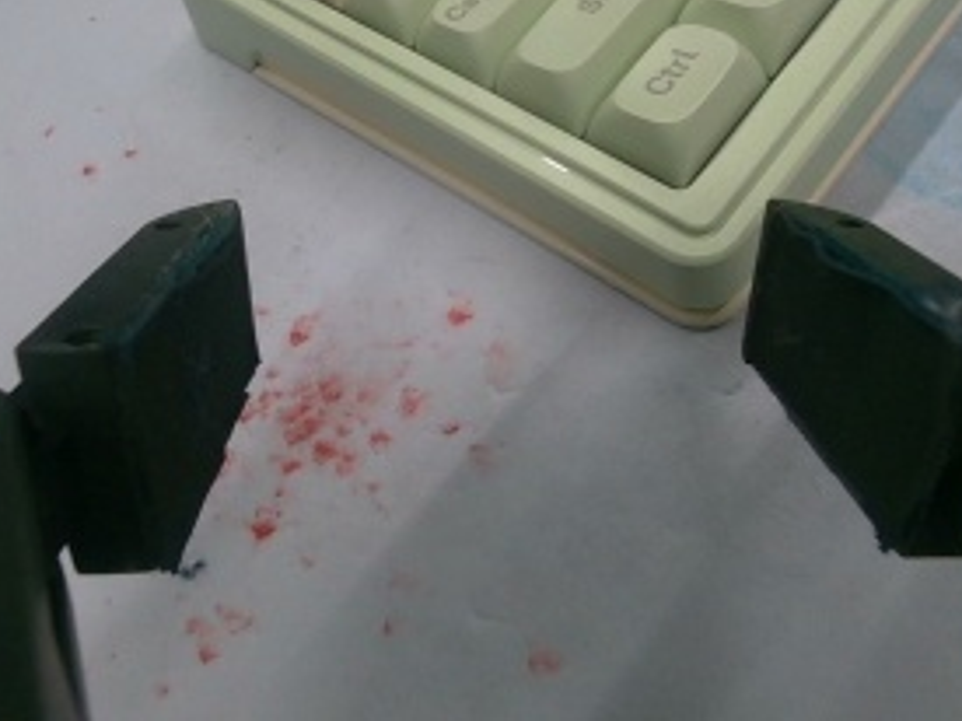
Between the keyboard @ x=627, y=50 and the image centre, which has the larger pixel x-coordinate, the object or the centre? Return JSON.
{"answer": "the object"}

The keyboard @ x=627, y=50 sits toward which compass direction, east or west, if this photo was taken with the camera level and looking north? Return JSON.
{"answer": "east"}

